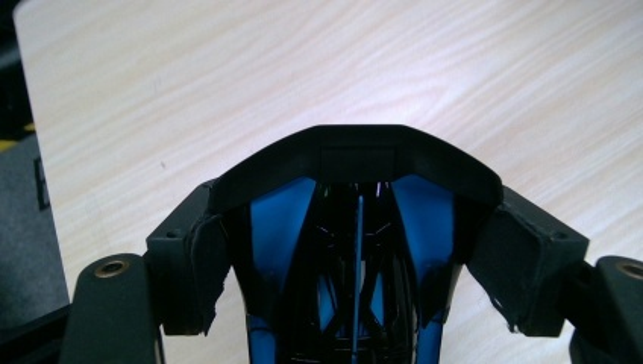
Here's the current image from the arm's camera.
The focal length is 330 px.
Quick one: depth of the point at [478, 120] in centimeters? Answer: 22.7 centimetres
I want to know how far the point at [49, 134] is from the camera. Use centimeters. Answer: 27.8 centimetres
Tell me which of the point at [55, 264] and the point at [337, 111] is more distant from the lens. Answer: the point at [55, 264]
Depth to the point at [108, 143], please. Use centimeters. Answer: 26.5 centimetres
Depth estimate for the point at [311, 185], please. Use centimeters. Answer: 7.1 centimetres
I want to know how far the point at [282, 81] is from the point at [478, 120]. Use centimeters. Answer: 15.0 centimetres
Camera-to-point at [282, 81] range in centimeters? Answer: 26.4 centimetres
